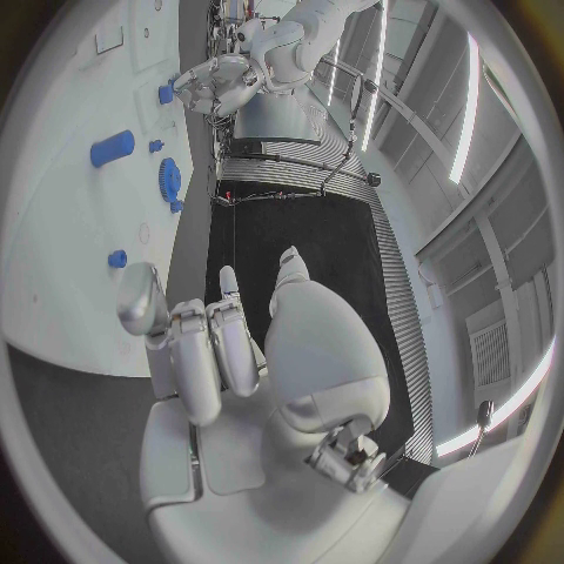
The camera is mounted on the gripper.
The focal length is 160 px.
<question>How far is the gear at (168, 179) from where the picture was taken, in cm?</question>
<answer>20.3 cm</answer>
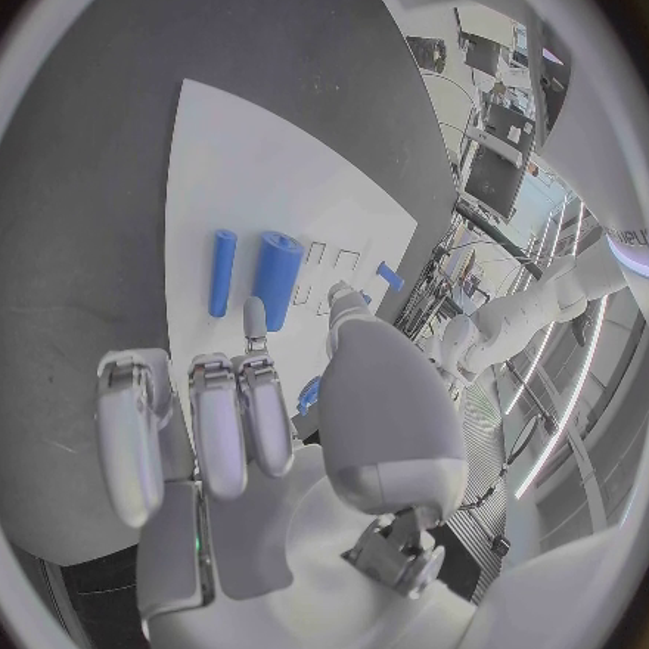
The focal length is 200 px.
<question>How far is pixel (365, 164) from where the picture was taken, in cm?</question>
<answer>17.8 cm</answer>
